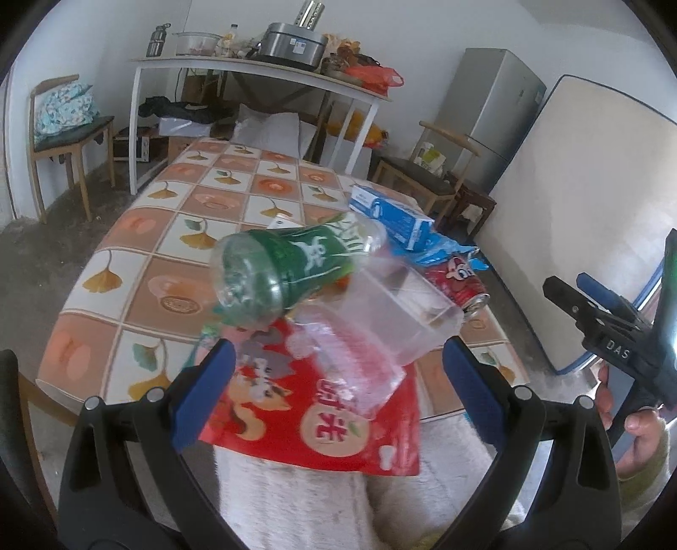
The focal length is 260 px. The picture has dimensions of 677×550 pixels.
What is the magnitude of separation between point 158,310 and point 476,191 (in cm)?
176.7

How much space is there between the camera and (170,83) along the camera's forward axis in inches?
54.83

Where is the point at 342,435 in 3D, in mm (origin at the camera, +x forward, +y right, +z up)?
(167, 2, -125)

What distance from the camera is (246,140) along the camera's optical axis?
125.7 cm

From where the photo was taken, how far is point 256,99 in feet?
5.20

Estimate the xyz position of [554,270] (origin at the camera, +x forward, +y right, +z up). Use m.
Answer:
(1.225, 1.344, -0.001)

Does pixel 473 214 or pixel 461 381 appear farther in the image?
pixel 473 214

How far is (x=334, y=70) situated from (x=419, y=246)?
3.426ft

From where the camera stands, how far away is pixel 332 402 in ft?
0.61

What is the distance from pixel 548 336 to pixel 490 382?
5.543 feet

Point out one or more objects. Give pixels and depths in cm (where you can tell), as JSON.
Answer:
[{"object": "green label", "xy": [292, 267], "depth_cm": 17.6}, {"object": "red snack bag", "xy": [313, 423], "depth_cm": 16.8}, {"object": "clear plastic box", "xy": [381, 326]}, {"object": "table", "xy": [140, 237], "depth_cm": 24.9}]

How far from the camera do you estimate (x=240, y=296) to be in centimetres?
16.2

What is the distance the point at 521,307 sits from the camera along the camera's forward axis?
4.646ft

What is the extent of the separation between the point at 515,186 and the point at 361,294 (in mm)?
2033

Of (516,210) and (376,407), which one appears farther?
(516,210)

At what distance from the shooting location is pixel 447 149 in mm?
1891

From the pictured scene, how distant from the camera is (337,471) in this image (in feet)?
0.48

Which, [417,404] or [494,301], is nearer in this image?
[417,404]
